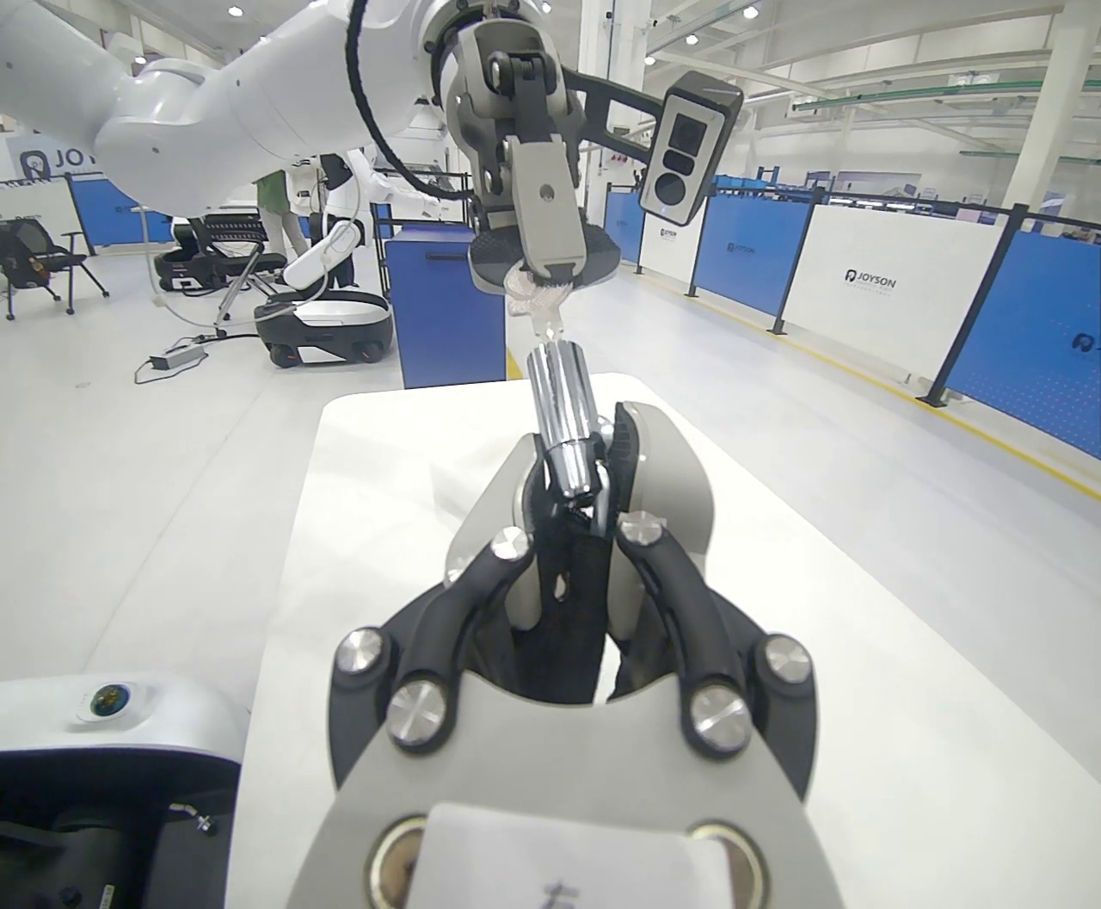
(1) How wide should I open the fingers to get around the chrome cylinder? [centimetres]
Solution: 1.6
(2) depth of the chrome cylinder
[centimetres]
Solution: 11.8
